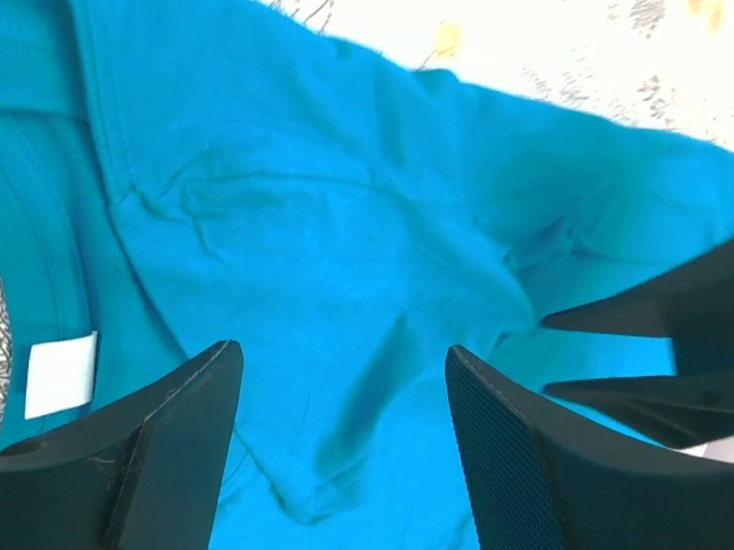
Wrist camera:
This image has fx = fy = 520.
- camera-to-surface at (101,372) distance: 0.174 m
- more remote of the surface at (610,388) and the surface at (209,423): the surface at (610,388)
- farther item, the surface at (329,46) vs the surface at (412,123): the surface at (412,123)
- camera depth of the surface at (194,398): 0.105 m
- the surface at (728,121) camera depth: 0.452 m
